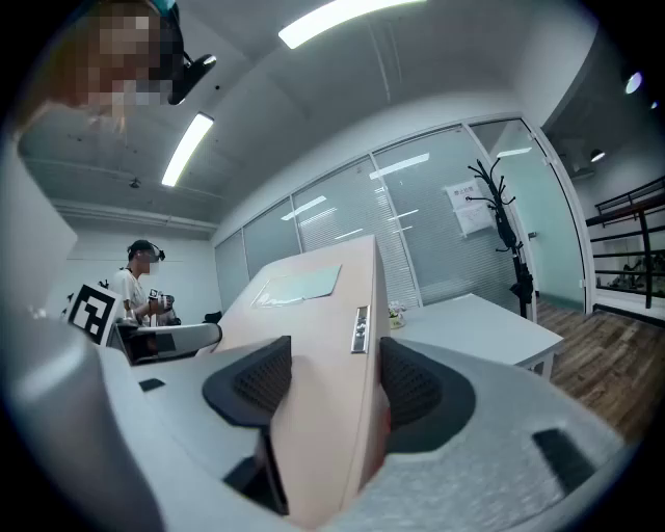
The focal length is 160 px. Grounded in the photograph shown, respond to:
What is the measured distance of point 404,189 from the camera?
1.316 metres

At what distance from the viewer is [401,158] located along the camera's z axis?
4.337 feet

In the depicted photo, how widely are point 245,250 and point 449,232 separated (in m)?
2.664

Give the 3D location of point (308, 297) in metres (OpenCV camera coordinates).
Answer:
(-0.024, 0.037, 0.149)

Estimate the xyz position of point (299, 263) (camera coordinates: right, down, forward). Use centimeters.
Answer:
(-4.6, 0.4, 21.7)

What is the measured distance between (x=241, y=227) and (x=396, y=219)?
2.352 meters

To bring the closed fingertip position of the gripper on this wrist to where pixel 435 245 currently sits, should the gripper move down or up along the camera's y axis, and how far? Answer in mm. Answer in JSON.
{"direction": "up", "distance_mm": 178}

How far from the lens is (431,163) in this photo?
1.191 m

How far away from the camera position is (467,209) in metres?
1.056

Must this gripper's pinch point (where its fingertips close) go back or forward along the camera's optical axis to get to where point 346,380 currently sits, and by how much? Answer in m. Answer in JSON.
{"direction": "back", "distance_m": 0.020}

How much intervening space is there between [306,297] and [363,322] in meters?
0.062

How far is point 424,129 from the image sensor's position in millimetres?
1173

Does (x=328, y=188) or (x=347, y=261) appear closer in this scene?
(x=347, y=261)

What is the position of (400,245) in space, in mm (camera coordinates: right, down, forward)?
(616, -132, 1340)

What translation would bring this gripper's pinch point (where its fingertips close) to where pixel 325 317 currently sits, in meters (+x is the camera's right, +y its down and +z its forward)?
(0.001, -0.005, 0.020)

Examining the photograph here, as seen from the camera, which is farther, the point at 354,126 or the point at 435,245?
the point at 354,126

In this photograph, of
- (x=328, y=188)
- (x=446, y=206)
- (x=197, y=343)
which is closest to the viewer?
(x=197, y=343)

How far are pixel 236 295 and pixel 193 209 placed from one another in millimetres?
2176

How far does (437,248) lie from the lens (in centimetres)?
119.0

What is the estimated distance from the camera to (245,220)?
233.0cm

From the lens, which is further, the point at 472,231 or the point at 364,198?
the point at 364,198

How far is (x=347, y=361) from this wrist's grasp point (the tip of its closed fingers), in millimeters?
26

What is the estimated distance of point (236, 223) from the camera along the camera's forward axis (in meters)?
2.461

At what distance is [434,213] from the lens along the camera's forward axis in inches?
47.19

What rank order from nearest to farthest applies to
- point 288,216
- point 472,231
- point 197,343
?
1. point 197,343
2. point 472,231
3. point 288,216

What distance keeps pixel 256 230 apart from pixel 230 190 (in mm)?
1356

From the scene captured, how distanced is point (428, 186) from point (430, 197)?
0.379 feet
